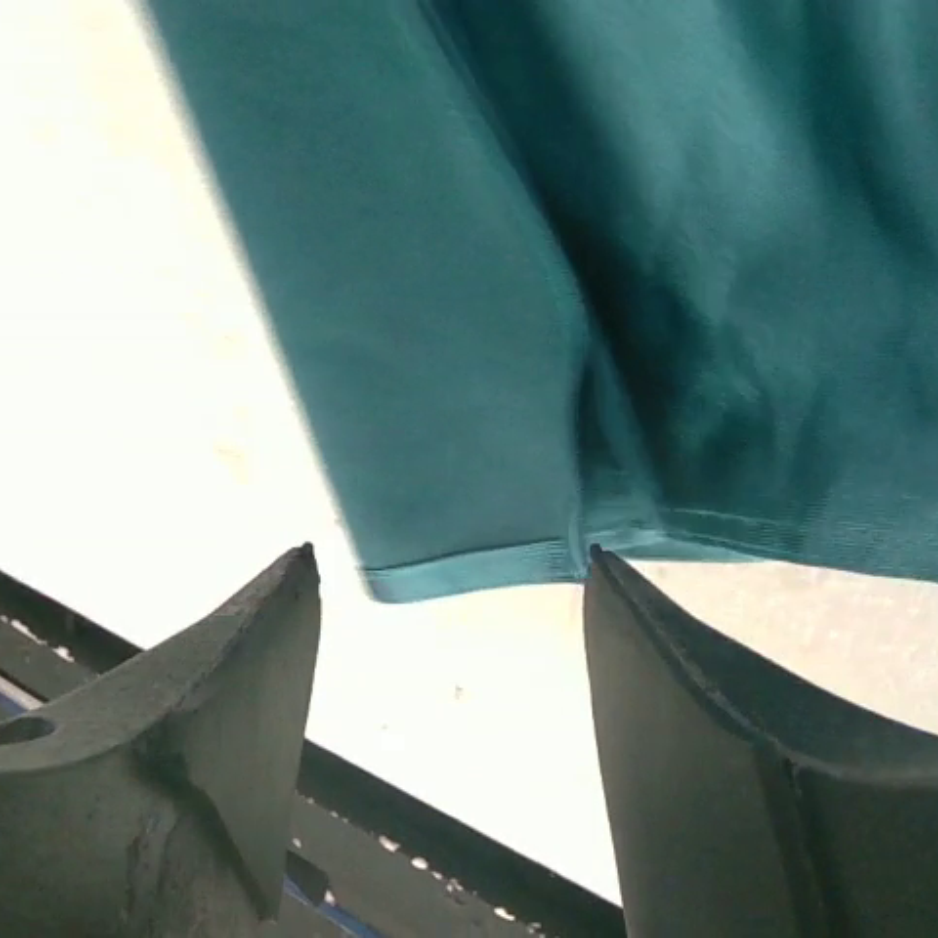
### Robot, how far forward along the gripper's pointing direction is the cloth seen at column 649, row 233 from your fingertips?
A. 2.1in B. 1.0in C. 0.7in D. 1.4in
A

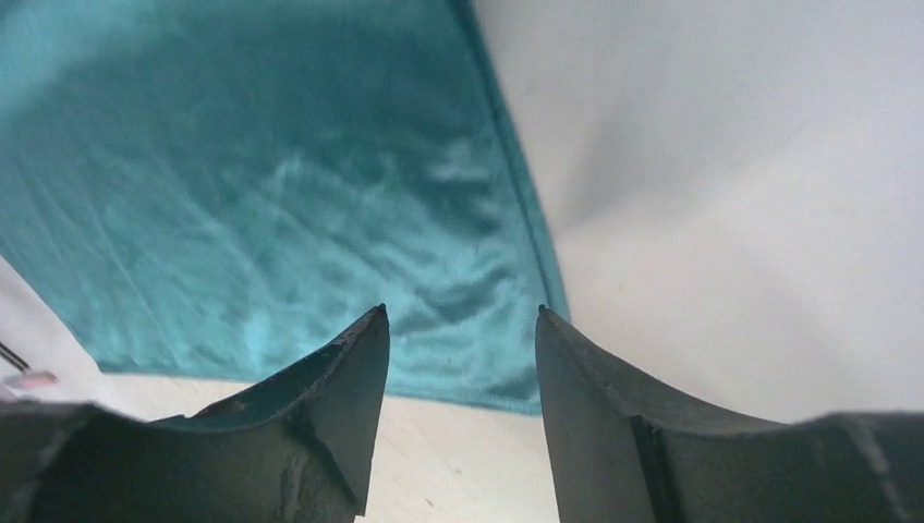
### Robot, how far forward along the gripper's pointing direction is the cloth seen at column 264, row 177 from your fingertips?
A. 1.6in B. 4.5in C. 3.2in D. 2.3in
C

